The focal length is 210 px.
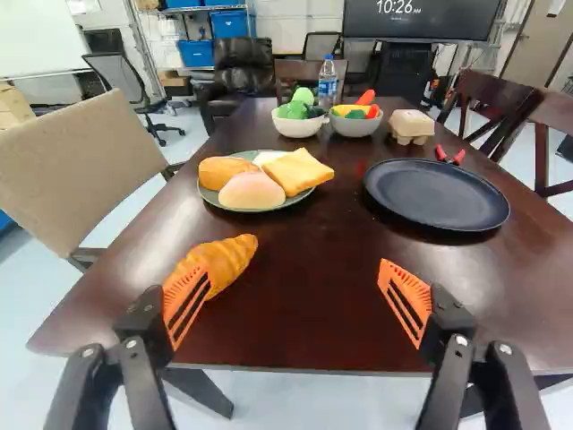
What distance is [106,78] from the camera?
2.008 metres

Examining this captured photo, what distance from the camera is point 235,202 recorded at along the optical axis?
357 mm

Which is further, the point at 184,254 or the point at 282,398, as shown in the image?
the point at 282,398

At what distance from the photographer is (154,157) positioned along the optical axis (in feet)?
2.448

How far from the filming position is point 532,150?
2.257 meters

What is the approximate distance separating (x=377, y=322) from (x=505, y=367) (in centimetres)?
15.4

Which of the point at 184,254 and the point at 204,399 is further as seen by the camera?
the point at 204,399

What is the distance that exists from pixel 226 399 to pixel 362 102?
1.020 meters

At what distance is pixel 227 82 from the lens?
2.546 meters

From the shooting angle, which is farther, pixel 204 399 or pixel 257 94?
pixel 257 94

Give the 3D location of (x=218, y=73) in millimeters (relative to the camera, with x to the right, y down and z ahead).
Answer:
(-928, -1812, 2550)

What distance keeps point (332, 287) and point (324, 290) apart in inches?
0.47

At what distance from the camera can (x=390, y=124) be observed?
66.1 centimetres

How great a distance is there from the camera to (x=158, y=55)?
2.884m

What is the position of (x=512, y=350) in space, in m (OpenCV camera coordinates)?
(0.106, 0.062, 0.099)

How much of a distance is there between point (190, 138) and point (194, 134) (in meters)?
0.128

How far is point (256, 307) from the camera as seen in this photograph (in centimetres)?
25.3
